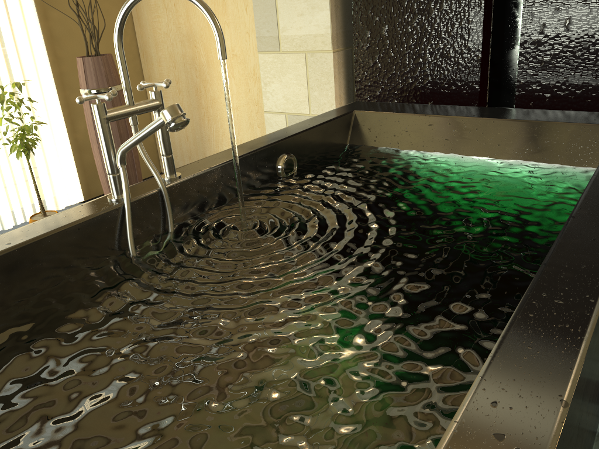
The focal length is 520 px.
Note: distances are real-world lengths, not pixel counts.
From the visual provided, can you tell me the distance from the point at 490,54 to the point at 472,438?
1.94m

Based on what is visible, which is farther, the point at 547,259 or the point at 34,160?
the point at 34,160

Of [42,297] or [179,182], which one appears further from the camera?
[179,182]

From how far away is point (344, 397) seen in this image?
28.6 inches

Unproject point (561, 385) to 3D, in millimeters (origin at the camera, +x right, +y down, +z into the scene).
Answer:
(280, 180, 554)

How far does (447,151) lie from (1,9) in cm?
264

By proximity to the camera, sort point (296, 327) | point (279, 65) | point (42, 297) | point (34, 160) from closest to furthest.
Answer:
point (296, 327) → point (42, 297) → point (279, 65) → point (34, 160)

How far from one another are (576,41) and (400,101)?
0.73 meters

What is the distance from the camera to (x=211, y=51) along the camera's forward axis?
3317 millimetres

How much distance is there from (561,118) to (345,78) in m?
1.18

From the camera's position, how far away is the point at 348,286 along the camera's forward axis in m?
1.00

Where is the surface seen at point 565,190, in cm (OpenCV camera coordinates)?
(70, -7, 137)

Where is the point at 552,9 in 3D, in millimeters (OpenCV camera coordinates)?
(912, -749, 1870)

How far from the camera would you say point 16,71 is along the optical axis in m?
3.03

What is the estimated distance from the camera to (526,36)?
1951 mm

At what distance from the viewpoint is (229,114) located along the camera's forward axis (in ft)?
3.90

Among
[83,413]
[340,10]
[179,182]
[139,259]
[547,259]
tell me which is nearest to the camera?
[83,413]

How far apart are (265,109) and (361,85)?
60 centimetres

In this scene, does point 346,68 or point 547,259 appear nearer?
point 547,259

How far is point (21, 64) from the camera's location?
120 inches

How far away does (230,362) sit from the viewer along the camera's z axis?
2.65 feet

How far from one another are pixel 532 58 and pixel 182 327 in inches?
67.4

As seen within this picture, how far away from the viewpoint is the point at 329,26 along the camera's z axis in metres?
2.40
